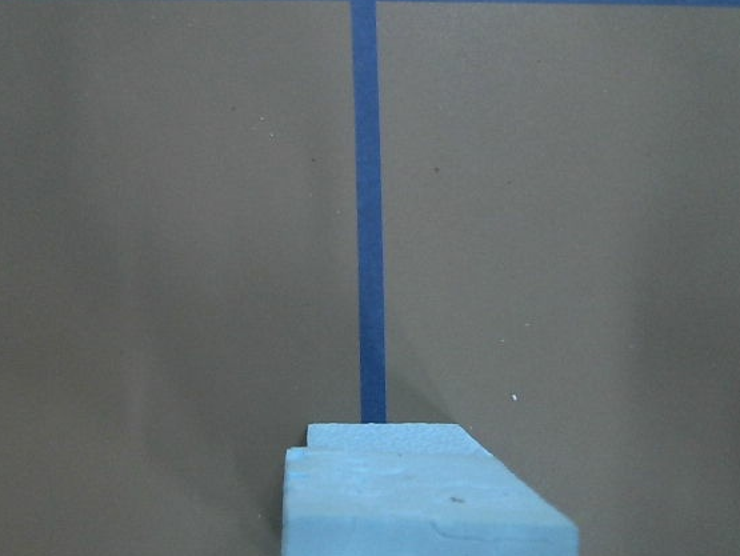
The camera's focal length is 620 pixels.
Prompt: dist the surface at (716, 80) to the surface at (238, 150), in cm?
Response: 20.2 cm

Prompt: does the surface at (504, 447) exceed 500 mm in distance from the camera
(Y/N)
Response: N

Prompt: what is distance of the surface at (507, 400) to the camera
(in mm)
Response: 251 mm

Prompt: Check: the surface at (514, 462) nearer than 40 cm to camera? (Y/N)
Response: Y

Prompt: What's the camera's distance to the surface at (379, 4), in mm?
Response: 248 mm

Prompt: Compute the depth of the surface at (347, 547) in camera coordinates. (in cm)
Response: 14.1 cm

